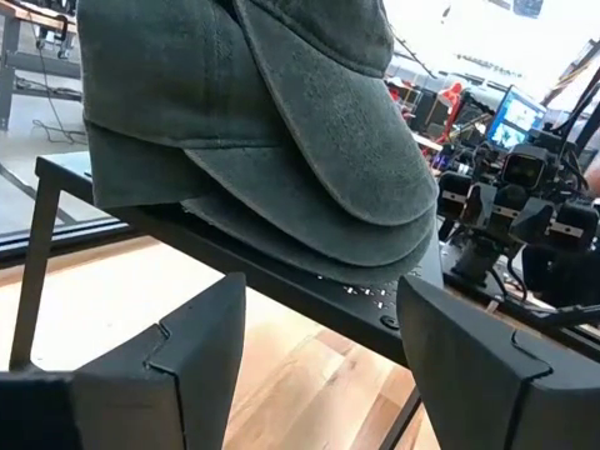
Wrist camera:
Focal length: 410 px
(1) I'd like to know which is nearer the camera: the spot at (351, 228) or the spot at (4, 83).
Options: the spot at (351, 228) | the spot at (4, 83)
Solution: the spot at (351, 228)
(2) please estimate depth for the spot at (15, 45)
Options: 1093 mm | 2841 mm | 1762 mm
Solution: 2841 mm
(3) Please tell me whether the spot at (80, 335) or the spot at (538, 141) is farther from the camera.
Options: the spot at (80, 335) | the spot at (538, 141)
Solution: the spot at (538, 141)
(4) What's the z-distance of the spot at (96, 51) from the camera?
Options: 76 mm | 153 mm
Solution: 153 mm
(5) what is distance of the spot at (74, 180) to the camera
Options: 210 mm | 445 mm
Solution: 210 mm
